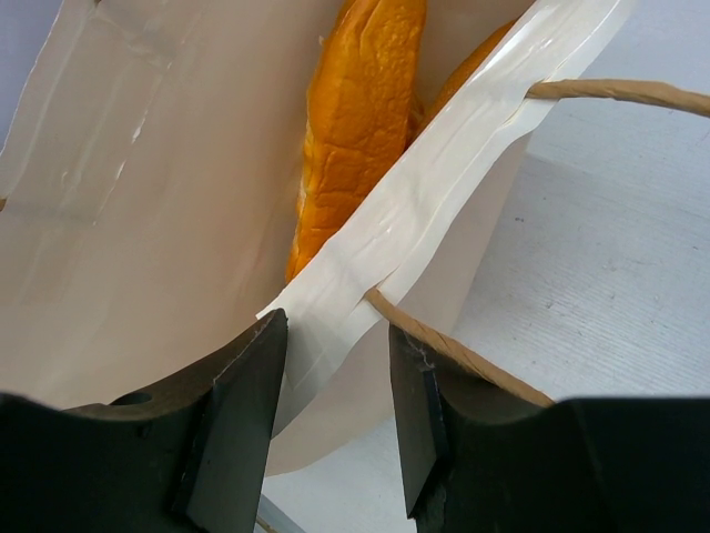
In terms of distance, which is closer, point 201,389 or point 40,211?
point 201,389

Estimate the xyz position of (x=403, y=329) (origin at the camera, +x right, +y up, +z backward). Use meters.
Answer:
(0.014, -0.016, -0.123)

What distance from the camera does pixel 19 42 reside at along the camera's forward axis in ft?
2.023

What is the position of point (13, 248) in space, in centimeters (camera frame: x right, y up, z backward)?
(-12.7, 0.9, -16.0)

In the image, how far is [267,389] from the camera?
117mm

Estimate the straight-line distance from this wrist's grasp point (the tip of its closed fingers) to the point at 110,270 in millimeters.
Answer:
127

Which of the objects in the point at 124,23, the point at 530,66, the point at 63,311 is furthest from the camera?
the point at 63,311

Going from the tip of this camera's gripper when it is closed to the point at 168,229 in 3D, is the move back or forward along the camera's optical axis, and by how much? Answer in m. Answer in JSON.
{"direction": "forward", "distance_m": 0.081}

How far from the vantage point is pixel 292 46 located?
0.235 meters

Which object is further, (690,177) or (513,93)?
(690,177)

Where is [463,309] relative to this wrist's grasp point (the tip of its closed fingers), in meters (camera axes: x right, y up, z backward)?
(0.101, -0.015, -0.234)

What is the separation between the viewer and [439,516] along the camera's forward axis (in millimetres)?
74

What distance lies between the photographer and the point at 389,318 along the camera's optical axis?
0.128 metres

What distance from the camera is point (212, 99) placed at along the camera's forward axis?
21.5 centimetres

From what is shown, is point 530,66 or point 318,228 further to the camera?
point 318,228

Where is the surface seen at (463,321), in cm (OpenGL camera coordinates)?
(9.5, -4.2, -38.2)

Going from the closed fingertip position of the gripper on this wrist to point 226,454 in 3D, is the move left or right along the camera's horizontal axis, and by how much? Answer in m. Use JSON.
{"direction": "left", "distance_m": 0.018}

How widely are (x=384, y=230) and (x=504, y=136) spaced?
4.6cm

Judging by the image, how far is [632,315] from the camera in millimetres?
337

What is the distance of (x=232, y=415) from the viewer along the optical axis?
0.277 ft

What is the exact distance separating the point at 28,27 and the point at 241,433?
79.0cm

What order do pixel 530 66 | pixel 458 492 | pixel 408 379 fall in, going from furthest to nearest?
1. pixel 530 66
2. pixel 408 379
3. pixel 458 492

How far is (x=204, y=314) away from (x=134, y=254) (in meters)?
0.070

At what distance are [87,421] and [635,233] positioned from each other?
0.397 m

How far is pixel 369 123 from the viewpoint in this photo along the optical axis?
264 millimetres

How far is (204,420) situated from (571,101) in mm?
417

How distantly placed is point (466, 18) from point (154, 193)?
200 mm
